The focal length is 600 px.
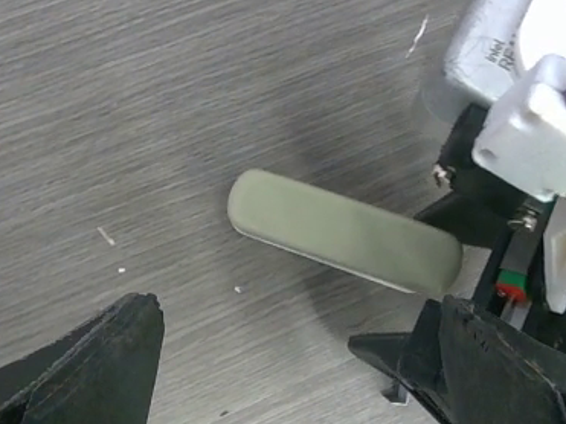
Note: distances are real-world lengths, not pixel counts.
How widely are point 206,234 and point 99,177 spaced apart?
57mm

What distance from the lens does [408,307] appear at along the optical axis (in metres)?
0.300

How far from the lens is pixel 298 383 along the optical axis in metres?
0.291

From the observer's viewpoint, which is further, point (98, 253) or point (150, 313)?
point (98, 253)

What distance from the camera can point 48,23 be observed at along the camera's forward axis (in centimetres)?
29.2

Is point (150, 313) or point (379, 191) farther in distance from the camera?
point (379, 191)

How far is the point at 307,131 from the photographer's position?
301 mm

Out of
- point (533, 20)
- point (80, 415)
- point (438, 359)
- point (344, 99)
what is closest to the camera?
point (80, 415)

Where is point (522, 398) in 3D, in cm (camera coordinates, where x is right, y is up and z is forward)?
(3.8, -2.9, 9.1)

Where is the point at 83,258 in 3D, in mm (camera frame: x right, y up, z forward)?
(-94, -22, 286)

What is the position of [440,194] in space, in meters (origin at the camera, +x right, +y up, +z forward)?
(0.081, 0.009, 0.306)

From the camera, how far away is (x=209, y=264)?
291 mm

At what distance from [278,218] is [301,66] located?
0.091 meters

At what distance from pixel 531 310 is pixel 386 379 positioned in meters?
0.148

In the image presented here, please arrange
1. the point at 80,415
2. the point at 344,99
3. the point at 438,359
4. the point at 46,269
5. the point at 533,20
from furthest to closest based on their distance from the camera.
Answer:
the point at 344,99 → the point at 46,269 → the point at 438,359 → the point at 533,20 → the point at 80,415

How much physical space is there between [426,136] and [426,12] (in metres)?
0.065

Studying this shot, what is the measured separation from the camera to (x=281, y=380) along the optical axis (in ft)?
0.954

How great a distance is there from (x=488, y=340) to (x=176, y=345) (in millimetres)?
203

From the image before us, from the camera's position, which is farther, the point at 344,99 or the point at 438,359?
the point at 344,99

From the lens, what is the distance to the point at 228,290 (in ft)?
0.956

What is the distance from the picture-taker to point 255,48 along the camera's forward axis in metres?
0.301

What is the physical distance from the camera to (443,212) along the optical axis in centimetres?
25.7

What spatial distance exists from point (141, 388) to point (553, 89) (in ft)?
0.345
